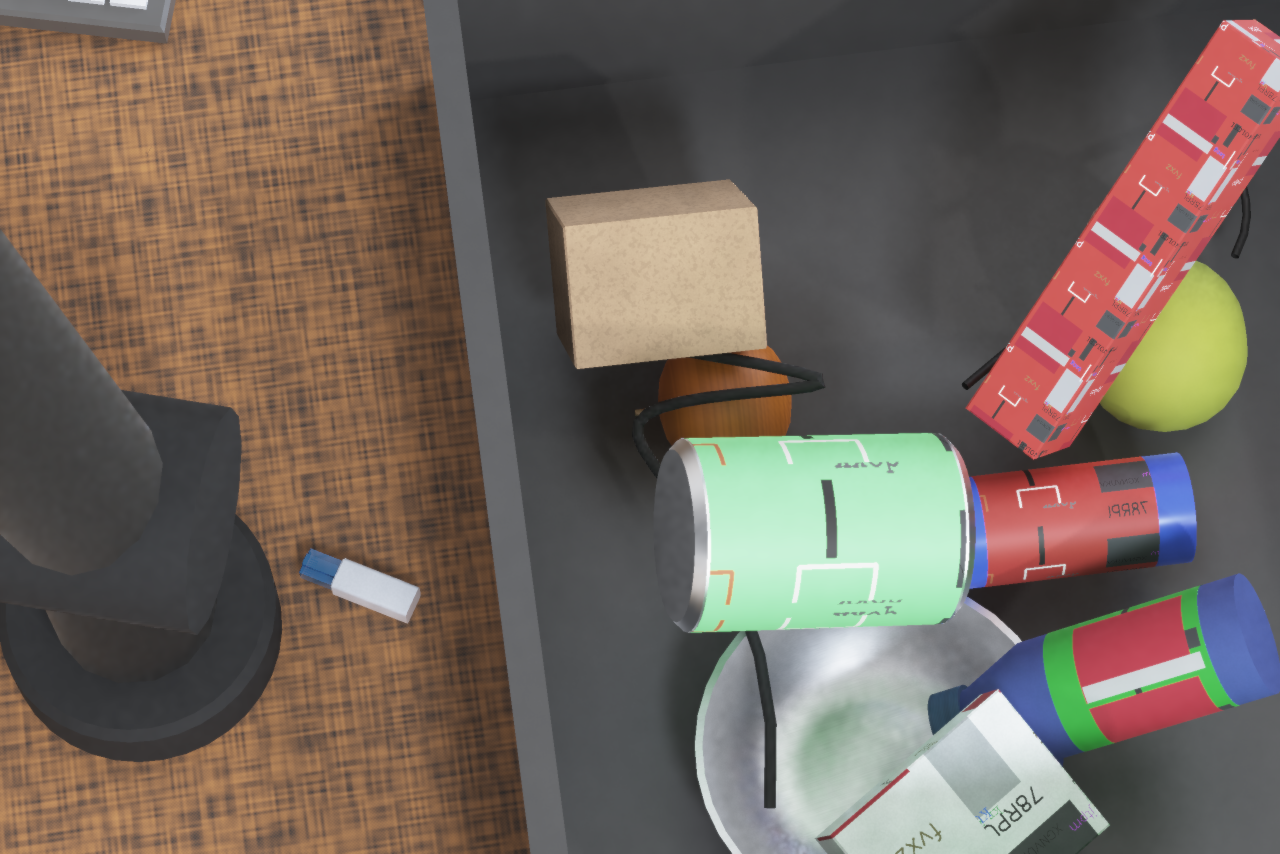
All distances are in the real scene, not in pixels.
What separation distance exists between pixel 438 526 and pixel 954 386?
22.7 cm

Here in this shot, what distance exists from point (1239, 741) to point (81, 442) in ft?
1.749

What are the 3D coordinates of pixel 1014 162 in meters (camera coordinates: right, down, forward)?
(0.163, -0.115, 1.594)

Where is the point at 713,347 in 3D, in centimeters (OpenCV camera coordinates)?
(3.0, -3.2, 147.3)

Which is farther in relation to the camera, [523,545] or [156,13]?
[156,13]

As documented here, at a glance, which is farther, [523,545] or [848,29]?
[848,29]

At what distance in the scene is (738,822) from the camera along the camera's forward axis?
4.787 feet

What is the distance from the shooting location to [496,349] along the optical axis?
1.434 metres

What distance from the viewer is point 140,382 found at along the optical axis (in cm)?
156.0

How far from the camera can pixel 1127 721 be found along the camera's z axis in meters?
1.407

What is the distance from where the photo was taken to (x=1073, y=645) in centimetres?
141.4

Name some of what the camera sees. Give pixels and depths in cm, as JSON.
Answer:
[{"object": "bottle", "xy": [1133, 669], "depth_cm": 139.8}]

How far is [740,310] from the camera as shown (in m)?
1.471

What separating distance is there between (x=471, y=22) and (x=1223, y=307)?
33.6 centimetres

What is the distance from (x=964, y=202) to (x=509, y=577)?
310mm

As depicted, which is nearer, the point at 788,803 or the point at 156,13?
the point at 788,803

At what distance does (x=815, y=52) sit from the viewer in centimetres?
160.8

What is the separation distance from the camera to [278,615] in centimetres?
150.0
